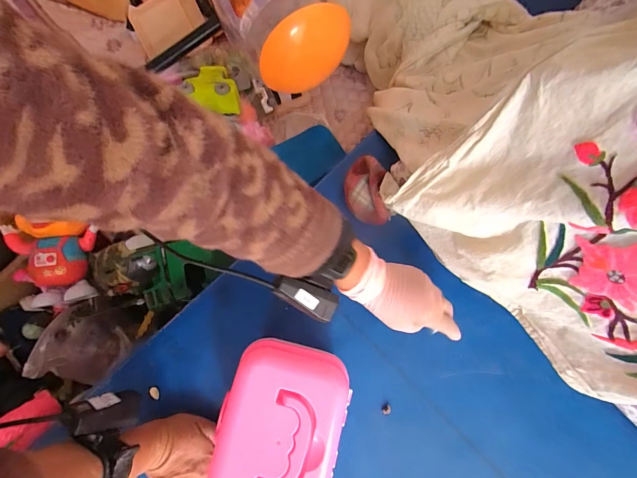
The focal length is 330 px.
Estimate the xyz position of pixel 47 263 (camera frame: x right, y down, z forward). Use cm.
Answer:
(-47.0, 4.2, 56.7)

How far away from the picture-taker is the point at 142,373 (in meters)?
0.442

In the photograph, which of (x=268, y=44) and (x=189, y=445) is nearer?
(x=189, y=445)

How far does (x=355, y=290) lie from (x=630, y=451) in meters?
0.411

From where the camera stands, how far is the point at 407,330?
1.294ft

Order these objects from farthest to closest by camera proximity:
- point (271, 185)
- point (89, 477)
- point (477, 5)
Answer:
point (477, 5) > point (89, 477) > point (271, 185)

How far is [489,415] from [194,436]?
1.237 feet

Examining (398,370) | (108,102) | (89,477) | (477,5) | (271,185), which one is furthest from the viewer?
(477,5)

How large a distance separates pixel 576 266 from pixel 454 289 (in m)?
0.177

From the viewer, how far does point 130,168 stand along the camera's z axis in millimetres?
188

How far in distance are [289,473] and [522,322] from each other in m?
0.315

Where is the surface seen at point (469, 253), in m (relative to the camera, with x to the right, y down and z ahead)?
(0.173, 0.016, 0.374)

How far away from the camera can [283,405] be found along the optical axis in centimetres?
33.3

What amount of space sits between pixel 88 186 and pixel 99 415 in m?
0.269

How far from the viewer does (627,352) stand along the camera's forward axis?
32.0 cm

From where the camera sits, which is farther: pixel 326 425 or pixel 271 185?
pixel 326 425

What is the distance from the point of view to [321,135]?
0.633 metres

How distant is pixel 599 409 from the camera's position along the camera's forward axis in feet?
1.387

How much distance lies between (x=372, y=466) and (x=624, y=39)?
0.497m

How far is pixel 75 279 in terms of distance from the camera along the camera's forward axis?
596 mm

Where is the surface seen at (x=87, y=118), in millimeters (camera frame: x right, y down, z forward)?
(-121, -63, 172)

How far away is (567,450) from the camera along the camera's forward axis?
421mm

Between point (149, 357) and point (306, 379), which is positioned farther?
point (149, 357)
